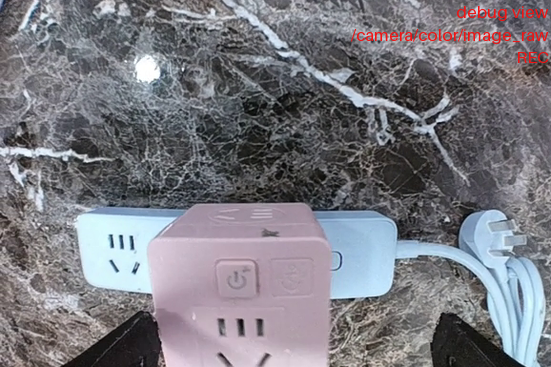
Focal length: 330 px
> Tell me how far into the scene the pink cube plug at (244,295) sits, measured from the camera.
96 millimeters
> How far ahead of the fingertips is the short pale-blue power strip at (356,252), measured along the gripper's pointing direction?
64 millimeters
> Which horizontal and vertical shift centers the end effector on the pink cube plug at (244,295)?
17 millimeters to the left and 11 millimeters up
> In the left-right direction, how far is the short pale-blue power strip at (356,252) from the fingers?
30 millimeters to the right
